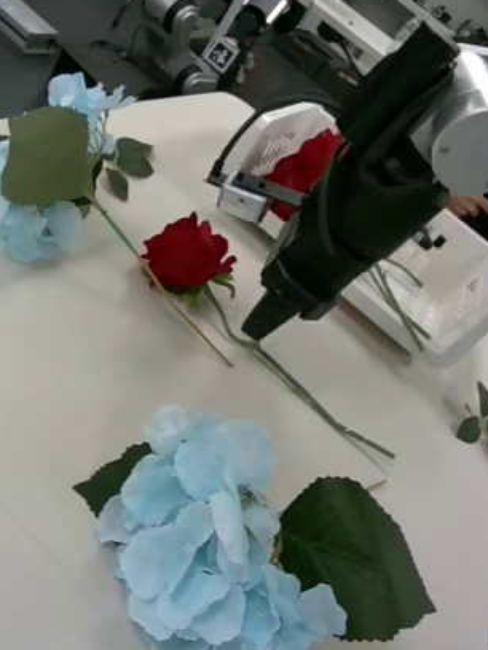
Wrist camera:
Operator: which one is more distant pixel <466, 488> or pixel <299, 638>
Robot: pixel <466, 488>
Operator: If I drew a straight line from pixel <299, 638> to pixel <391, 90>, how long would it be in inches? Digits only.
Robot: 13.9
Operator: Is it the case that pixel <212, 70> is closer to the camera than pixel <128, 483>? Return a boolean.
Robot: false
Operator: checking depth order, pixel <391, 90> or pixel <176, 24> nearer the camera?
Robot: pixel <391, 90>
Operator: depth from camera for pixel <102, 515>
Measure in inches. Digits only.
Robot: 15.6
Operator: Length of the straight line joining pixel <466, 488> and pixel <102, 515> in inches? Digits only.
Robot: 16.1
